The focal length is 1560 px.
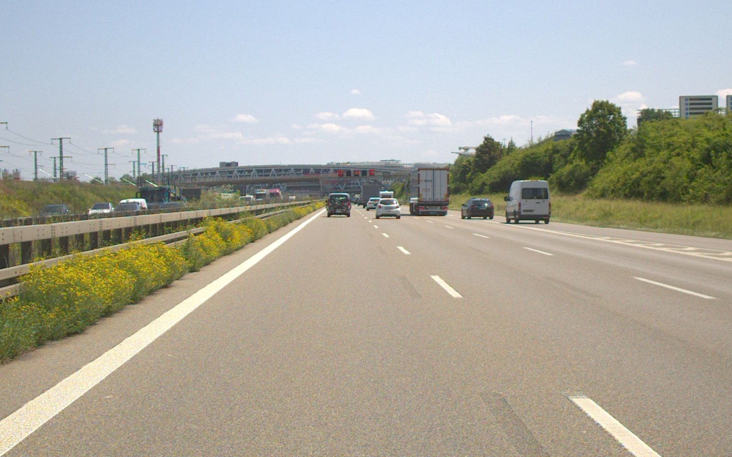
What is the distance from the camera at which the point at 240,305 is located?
67.6 ft

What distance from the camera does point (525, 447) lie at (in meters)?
9.26

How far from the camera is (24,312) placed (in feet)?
47.1

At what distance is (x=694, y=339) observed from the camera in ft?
53.1

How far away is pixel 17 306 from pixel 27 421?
18.8 ft

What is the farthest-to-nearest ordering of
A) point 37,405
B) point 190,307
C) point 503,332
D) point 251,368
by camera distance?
1. point 190,307
2. point 503,332
3. point 251,368
4. point 37,405

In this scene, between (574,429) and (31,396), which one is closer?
(574,429)

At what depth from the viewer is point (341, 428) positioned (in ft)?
32.9

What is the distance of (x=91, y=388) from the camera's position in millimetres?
11912

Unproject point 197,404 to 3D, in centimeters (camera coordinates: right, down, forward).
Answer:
(-120, 125, 1106)

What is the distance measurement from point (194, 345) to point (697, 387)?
17.9 feet

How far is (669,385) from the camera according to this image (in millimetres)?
12251

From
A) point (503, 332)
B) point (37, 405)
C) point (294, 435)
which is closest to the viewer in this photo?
point (294, 435)

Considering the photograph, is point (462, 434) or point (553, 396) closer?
point (462, 434)

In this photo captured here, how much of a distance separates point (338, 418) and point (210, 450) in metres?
1.56

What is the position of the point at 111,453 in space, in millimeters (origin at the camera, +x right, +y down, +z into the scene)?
(-1462, 1284, 8940)

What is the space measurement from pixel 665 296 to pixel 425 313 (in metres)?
5.11

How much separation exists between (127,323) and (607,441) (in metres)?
9.35

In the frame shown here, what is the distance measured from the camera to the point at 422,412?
35.3 ft

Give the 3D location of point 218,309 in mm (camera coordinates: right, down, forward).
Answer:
(-1861, 1022, 19634)

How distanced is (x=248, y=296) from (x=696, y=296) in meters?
6.61

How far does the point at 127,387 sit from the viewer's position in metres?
12.0

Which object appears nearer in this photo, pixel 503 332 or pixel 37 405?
pixel 37 405
